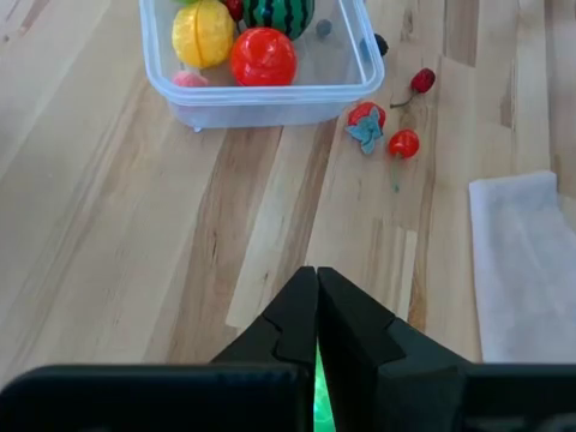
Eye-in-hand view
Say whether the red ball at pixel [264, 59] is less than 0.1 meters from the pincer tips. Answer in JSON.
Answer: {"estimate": false}
